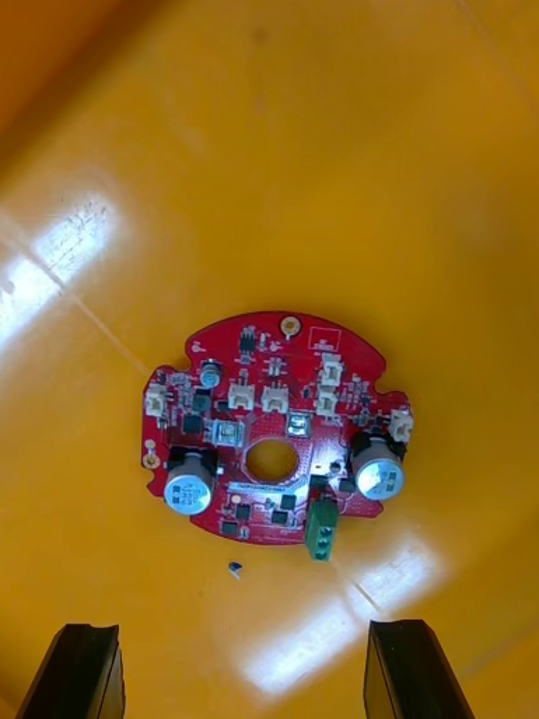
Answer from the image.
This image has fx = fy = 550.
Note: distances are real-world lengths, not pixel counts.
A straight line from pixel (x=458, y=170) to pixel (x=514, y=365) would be seven centimetres long.
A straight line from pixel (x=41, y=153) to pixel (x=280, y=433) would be twelve centimetres long.
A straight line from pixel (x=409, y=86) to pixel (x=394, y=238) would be five centimetres long.
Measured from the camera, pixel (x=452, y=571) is twenty-one centimetres away.
